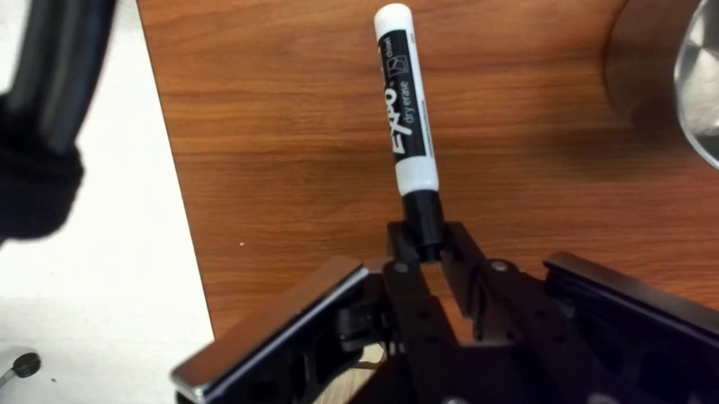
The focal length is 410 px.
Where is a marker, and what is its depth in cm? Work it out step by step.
Pixel: (415, 166)
Endpoints: (390, 135), (429, 129)
Size in pixels = √((429 - 390)² + (135 - 129)²) = 39 px
Real size ≈ 1.6 cm
Distance from the camera = focal length · real size / size in pixels = 410 · 1.6 / 39 = 16.8 cm
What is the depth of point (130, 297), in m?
1.174
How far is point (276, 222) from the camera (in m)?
0.262
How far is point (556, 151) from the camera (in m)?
0.228
